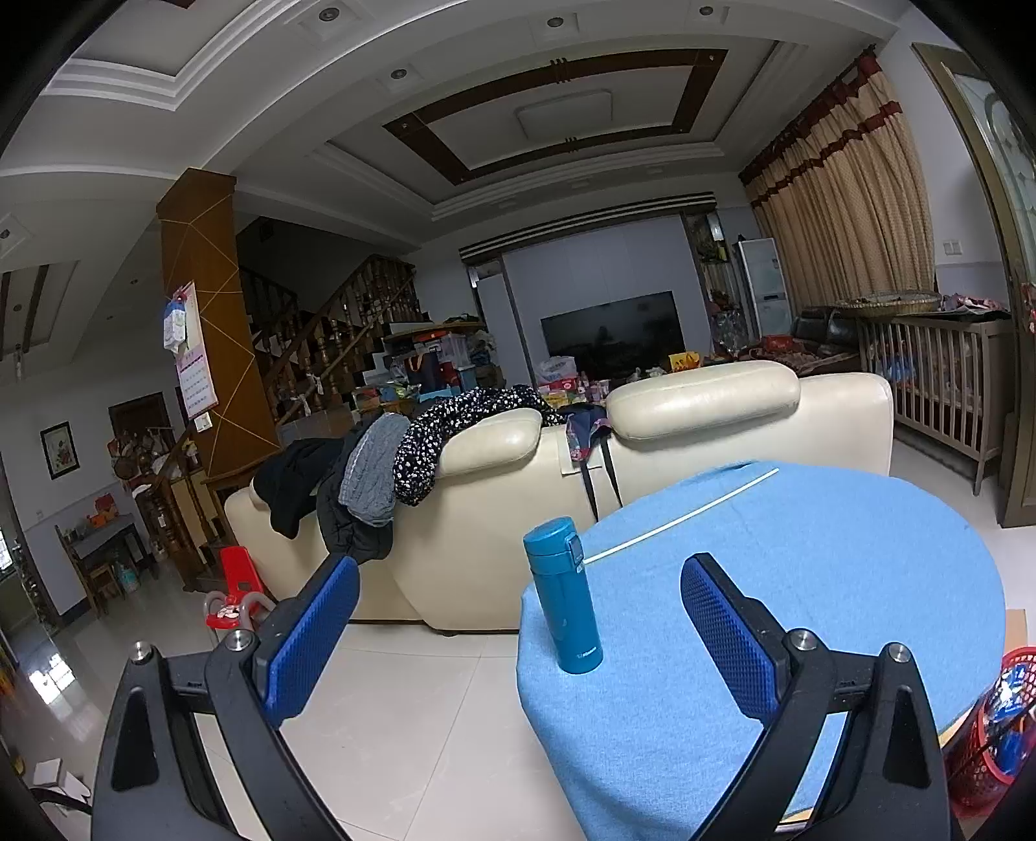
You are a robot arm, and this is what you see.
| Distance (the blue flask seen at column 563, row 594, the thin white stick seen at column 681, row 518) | 454 mm |
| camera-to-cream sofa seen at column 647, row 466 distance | 981 mm |
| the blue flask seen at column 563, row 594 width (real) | 61 mm |
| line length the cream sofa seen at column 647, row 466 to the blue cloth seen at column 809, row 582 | 549 mm |
